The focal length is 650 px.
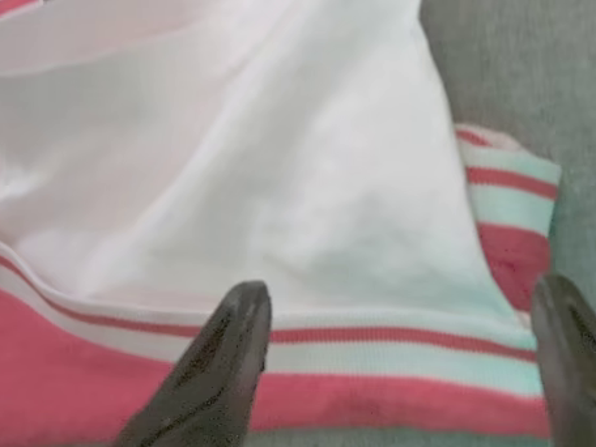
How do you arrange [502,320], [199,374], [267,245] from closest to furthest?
[199,374]
[502,320]
[267,245]

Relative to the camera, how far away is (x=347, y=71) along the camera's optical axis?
0.475 feet

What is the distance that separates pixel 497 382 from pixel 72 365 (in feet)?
0.374

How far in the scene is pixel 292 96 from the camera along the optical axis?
0.147m

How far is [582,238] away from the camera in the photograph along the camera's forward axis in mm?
140

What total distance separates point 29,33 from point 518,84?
0.122 metres

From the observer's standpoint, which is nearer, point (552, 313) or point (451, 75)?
point (552, 313)

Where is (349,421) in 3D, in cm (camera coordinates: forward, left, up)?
(15.3, -1.2, -4.7)

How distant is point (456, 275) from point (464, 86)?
2.19 inches

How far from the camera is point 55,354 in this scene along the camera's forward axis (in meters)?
0.184

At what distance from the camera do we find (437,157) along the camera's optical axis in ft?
0.429

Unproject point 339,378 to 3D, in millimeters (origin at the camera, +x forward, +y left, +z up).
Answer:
(148, -10, -36)

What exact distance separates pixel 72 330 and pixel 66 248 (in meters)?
0.021

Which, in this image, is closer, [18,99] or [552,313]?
[552,313]

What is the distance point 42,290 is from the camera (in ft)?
0.554

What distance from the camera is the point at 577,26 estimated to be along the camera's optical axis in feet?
0.499

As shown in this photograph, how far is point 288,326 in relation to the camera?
0.495ft

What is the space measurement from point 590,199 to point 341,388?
0.072 meters

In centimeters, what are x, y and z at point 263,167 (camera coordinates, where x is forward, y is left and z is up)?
(15.0, 0.8, 1.2)

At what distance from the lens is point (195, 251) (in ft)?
0.513

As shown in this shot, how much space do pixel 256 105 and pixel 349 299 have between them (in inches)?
1.90

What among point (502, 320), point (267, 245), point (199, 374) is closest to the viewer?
point (199, 374)

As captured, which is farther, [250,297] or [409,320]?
[409,320]
